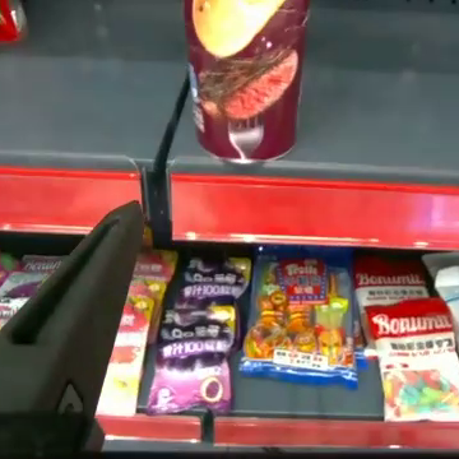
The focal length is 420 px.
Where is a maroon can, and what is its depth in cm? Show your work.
Pixel: (246, 77)
Endpoints: (191, 80), (300, 80)
Size in pixels = 300 − 191 = 109 px
True size ≈ 5.8 cm
Depth = focal length × true size / size in pixels = 420 × 5.8 / 109 = 22.3 cm
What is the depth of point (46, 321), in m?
0.08
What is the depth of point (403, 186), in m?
0.24
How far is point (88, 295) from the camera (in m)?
0.09
